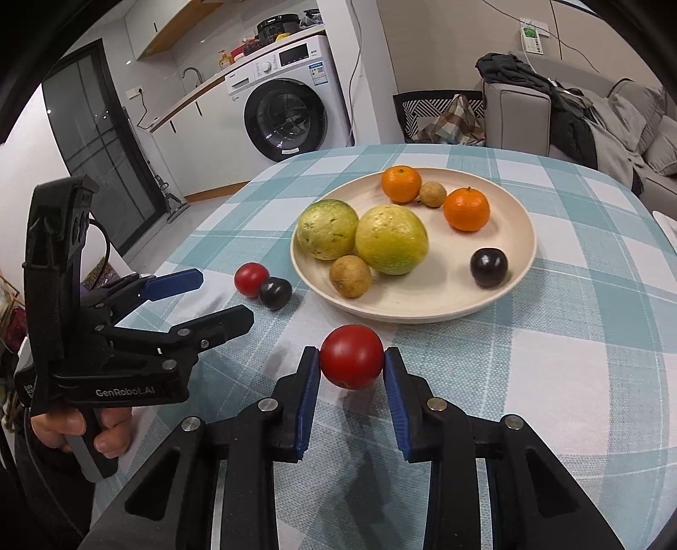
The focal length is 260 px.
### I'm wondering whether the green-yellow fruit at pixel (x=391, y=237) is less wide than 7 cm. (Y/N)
Y

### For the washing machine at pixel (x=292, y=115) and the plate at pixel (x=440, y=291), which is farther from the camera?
Farther: the washing machine

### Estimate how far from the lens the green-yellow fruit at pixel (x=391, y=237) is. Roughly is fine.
It's about 15 cm away.

